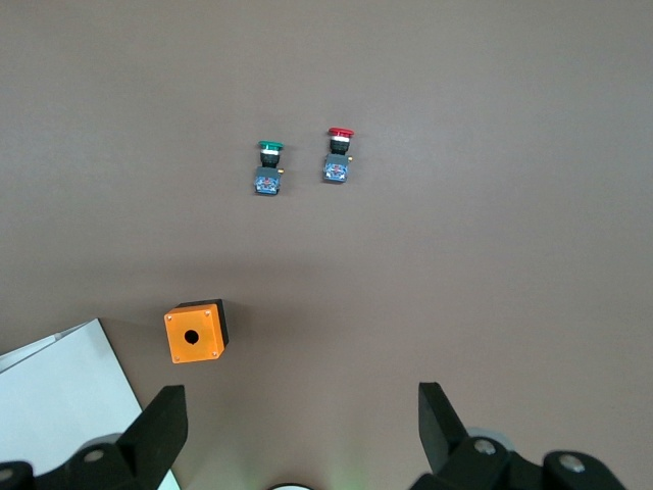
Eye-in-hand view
farthest of point (490, 355) and point (23, 373): Point (490, 355)
depth to point (484, 70): 23.5 inches
point (564, 201) range from camera: 24.6 inches
